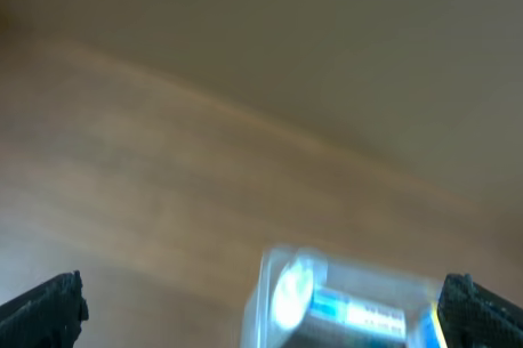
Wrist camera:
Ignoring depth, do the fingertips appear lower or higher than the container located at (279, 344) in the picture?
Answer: The fingertips are higher in the picture.
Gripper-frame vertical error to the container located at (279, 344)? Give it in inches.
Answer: It's 9.0 in down in the gripper's frame.
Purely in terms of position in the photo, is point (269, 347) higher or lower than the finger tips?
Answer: In the photo, point (269, 347) appears lower than the finger tips.
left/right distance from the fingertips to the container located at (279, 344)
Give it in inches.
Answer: 0.6 in right.
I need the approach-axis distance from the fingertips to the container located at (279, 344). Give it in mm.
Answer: The container located at (279, 344) is 162 mm ahead.
